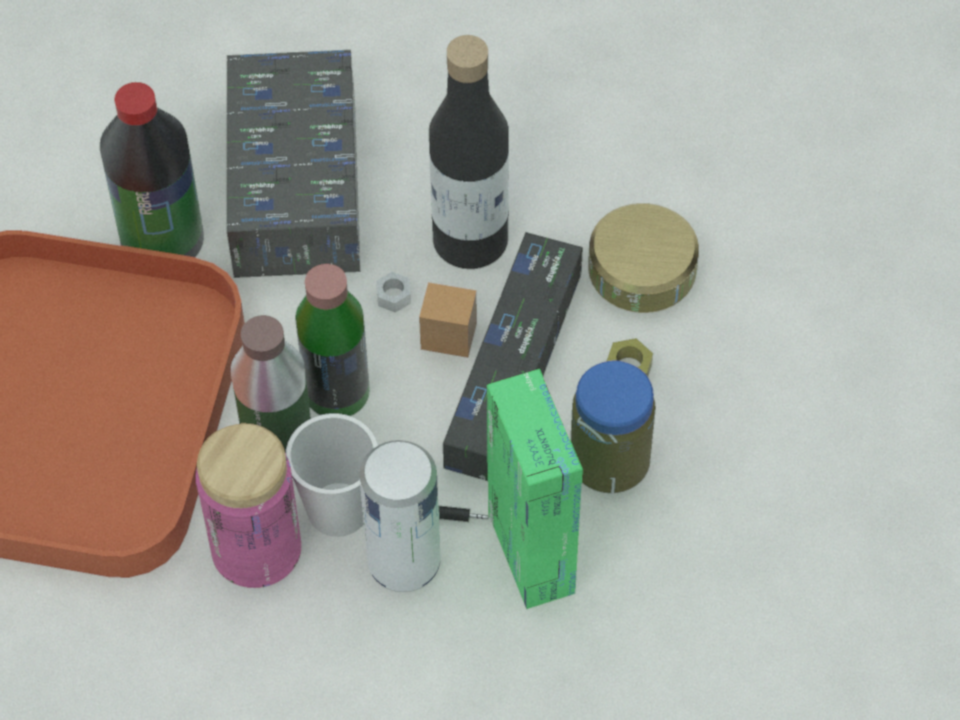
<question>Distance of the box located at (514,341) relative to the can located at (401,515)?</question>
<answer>I get 0.7 feet.</answer>
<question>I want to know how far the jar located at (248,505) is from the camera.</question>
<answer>5.6 feet.</answer>
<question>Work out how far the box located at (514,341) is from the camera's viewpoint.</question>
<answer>It's roughly 6.2 feet from the lens.</answer>
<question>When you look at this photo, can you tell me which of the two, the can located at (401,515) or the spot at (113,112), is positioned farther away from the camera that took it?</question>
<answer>That would be the spot at (113,112).</answer>
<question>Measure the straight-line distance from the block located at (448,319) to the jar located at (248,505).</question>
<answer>Straight line: 0.8 feet.</answer>
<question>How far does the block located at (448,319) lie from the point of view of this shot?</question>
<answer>Around 6.2 feet.</answer>
